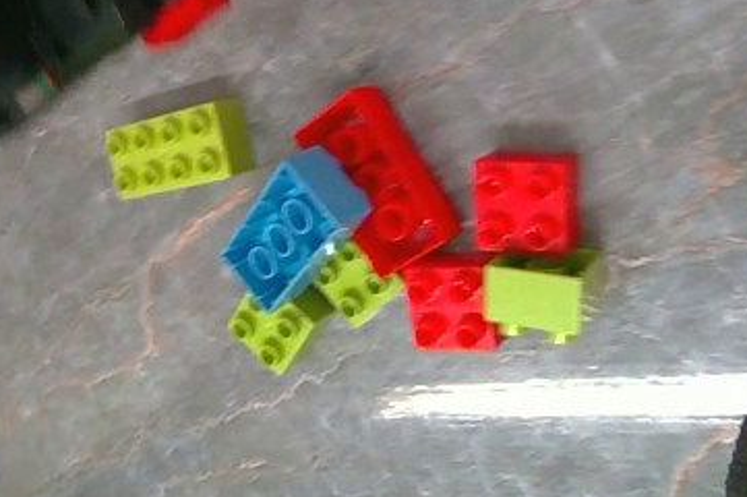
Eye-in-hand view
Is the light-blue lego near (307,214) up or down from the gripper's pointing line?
Down
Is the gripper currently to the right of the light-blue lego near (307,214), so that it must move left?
Yes
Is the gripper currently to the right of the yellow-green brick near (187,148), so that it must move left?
Yes
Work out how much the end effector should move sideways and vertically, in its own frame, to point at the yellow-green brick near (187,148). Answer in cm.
7.0 centimetres to the left and 7.6 centimetres down
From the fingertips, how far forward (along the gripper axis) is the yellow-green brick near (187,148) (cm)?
23.5 centimetres
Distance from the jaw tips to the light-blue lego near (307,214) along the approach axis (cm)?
18.5 centimetres
